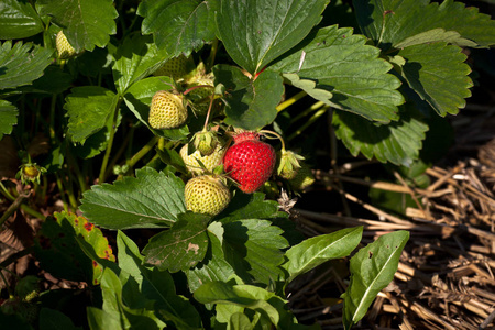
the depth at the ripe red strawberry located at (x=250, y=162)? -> The distance from the camera to the ripe red strawberry located at (x=250, y=162) comes out to 411 mm.
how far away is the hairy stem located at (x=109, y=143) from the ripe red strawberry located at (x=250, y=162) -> distance from the ripe red strawberry located at (x=250, y=162) to the hairy stem located at (x=109, y=143) is roughly 97 mm
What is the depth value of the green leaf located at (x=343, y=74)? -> The range from the camera to the green leaf located at (x=343, y=74) is 431 mm.
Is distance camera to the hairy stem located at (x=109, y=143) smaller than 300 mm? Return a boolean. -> false
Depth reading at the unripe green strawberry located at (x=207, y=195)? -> The unripe green strawberry located at (x=207, y=195) sits 398 mm from the camera.
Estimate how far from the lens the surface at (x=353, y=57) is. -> The surface at (x=353, y=57) has a depth from the camera of 435 mm.
